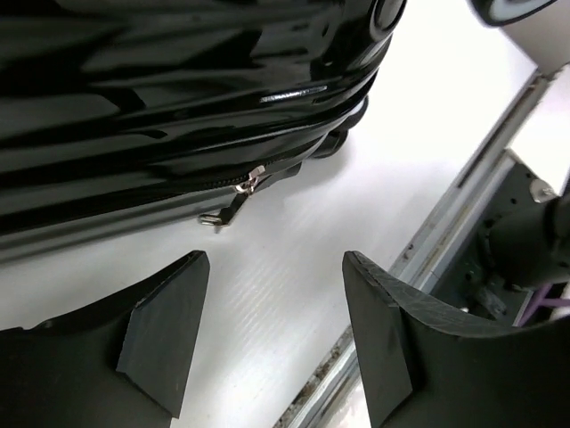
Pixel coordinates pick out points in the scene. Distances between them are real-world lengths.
- How far would I have to move to get from point (407, 88) to point (77, 241) in a straight line? Reply in plain English.
- A string stretched from point (407, 88) to point (77, 241) would measure 31.0 centimeters.
- Who is nearer to the camera, point (466, 31) or point (77, 241)? Reply in plain English.
- Of point (466, 31) and point (77, 241), nearest the camera position is point (77, 241).
- which of point (366, 340) and point (469, 84) does the camera see from farther away
Reply in plain English.
- Looking at point (366, 340) and point (469, 84), the one further back is point (469, 84).
- How do point (407, 88) and point (323, 301) compare, which is closer to the camera? Reply in plain English.
- Between point (323, 301) and point (407, 88), the nearer to the camera turns out to be point (323, 301).
